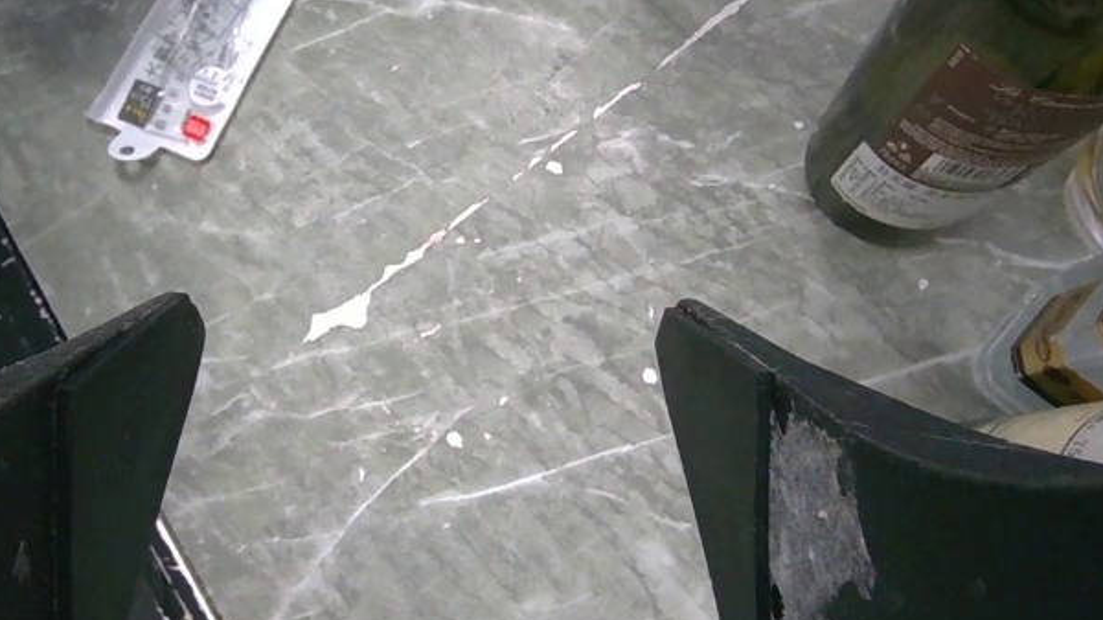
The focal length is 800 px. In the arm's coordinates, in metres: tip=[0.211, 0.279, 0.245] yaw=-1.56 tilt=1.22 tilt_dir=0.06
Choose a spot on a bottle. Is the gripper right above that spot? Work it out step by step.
Bottle: pixel (1059, 8)
Spot straight below the gripper: (522, 425)
Error right in the image ≈ 0.155 m
Error up in the image ≈ 0.086 m
Image right, in the arm's axes = (cos(yaw), sin(yaw)) = (cos(-1.56), sin(-1.56)) = (0.011, -1.000)
Image up, in the arm's axes = (-sin(yaw), cos(yaw)) = (1.000, 0.011)
Move = error right * image right + error up * image up = 0.155 * (0.011, -1.000) + 0.086 * (1.000, 0.011) = (0.088, -0.154) m
Goal = tip + move = (0.211, 0.279) + (0.088, -0.154) = (0.299, 0.125) m
Length of the move = sqrt(0.088^2 + (-0.154)^2) = 0.177 m
Lined up (within 0.02 m)? 0.177 >= 0.02, so no
